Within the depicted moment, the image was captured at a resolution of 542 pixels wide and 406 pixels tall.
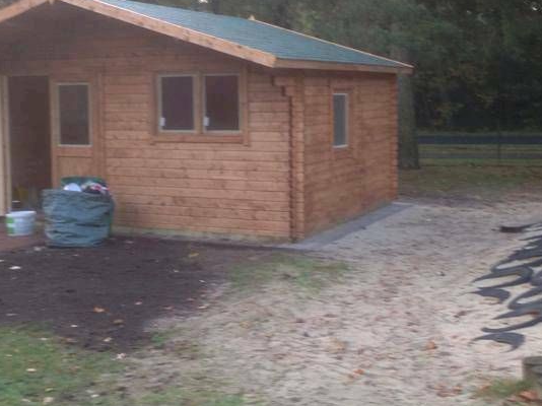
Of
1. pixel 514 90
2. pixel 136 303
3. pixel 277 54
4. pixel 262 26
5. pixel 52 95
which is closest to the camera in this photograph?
pixel 136 303

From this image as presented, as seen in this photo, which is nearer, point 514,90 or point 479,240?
point 479,240

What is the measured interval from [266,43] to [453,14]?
46.6 feet

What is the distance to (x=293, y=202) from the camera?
38.0 ft

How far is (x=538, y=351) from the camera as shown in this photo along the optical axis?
22.0ft

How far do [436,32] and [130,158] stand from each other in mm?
10598

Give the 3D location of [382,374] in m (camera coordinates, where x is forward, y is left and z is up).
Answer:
(6.68, -0.80, -1.23)

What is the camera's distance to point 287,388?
6.36 meters

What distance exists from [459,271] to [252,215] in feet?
9.05

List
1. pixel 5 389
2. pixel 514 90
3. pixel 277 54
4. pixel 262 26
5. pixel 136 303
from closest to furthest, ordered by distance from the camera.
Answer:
1. pixel 5 389
2. pixel 136 303
3. pixel 277 54
4. pixel 262 26
5. pixel 514 90

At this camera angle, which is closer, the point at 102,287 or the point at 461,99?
the point at 102,287

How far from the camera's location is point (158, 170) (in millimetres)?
12221

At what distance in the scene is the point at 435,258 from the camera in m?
11.4

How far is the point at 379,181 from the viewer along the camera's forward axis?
15.6 m

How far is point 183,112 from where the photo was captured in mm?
12061

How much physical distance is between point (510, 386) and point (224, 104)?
6.59m

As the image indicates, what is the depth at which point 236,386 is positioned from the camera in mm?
6397

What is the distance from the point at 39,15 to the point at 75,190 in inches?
98.0

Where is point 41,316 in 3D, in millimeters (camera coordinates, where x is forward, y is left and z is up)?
(8038, 2038, -1003)

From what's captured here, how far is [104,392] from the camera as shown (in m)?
6.20

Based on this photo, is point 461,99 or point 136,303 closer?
point 136,303

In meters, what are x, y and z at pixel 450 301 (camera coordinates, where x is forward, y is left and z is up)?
(8.92, -1.72, -0.95)

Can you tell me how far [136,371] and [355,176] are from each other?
7.93 meters
